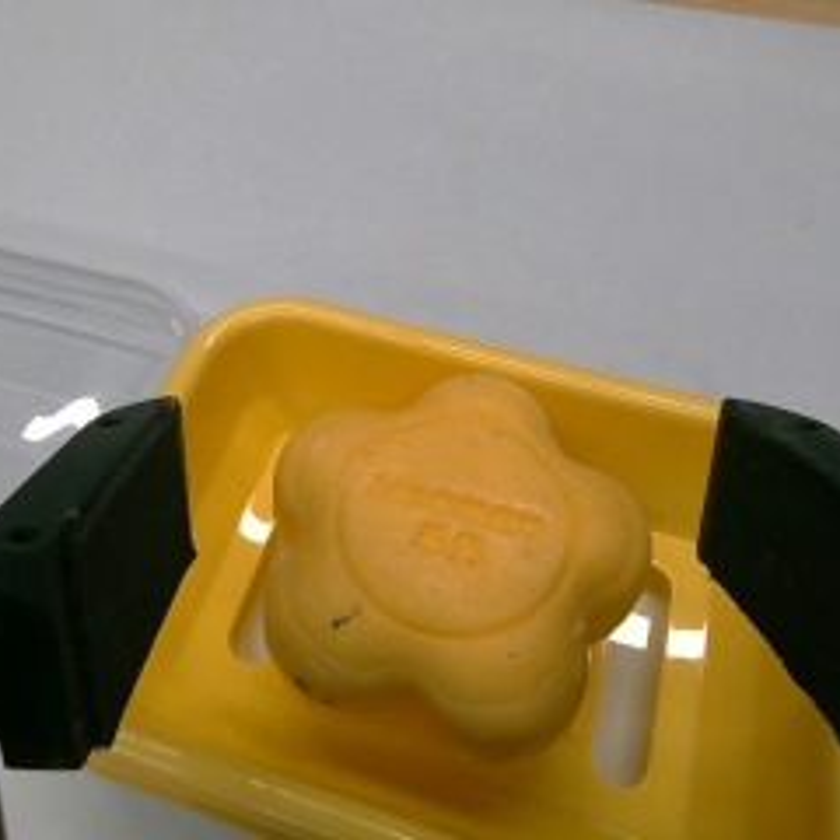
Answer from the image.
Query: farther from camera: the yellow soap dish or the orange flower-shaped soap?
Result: The yellow soap dish.
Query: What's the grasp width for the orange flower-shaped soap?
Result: 6.0 cm.
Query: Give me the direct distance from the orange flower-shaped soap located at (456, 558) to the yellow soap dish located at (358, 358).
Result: 5.4 cm.
